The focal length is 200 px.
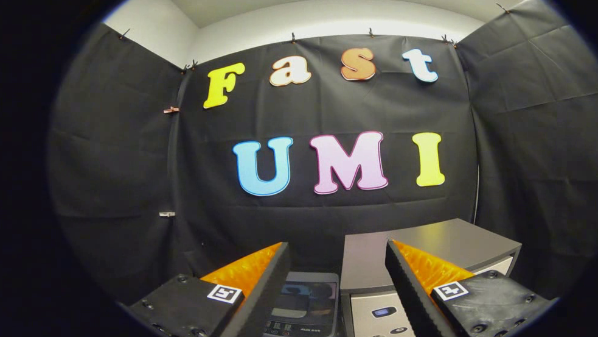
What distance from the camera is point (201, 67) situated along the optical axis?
1.184 m

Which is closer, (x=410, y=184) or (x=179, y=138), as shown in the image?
(x=410, y=184)

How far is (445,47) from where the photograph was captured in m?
0.802

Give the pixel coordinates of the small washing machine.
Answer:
(303, 317)

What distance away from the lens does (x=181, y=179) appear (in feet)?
3.574

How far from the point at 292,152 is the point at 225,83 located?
2.284 ft

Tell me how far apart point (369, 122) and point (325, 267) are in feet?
2.797

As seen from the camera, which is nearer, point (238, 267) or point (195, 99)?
point (238, 267)

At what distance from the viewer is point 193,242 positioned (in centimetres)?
104.2

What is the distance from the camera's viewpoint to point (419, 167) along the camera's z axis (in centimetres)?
81.6

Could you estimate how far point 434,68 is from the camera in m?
0.818

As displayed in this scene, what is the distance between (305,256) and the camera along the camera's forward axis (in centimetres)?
89.8

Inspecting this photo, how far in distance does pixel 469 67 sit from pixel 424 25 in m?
0.569

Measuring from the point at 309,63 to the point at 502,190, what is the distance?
4.262ft

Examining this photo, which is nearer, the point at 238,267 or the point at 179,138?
the point at 238,267

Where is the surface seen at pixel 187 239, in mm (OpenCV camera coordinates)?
(-722, 497, 1030)

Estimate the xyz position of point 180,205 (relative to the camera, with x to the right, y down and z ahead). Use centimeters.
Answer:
(-75.0, 25.5, 106.1)

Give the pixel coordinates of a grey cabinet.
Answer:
(424, 247)

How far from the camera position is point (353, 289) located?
0.859 ft
